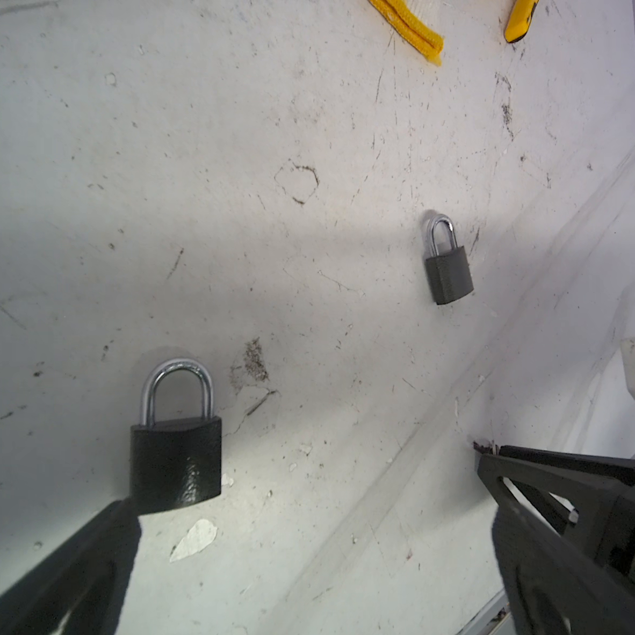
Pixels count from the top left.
Q1. Check the wrist cam and decide if the hand goes up or down to aim at the silver shackle at (180, 363).
A1. up

Q2. In the direction the gripper is pointing, how far off is the padlock at (176, 448)?
A2. approximately 3.7 centimeters

Q3. How far left/right must the TCP travel to sit in line with the silver shackle at (180, 363)?
A3. left 5.2 centimeters

Q4. Where does the padlock at (176, 448) sit laterally compared with the fingertips?
A4. left 5.1 centimeters

